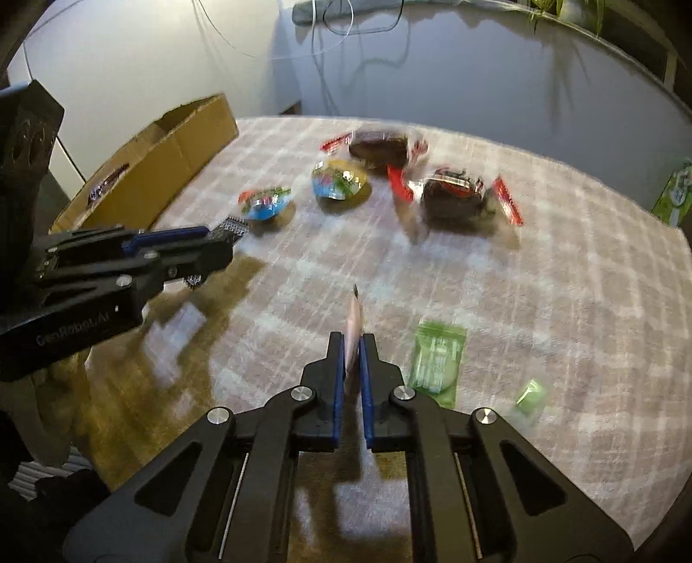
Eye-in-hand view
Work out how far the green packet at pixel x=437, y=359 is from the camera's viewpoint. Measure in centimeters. 11.5
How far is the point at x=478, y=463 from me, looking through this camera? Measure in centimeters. 5.2
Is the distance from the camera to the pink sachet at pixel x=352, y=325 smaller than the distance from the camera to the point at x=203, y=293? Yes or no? yes
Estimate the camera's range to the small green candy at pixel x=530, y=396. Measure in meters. 0.093
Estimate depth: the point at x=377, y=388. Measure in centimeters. 8.3
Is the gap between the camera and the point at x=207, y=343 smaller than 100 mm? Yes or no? no
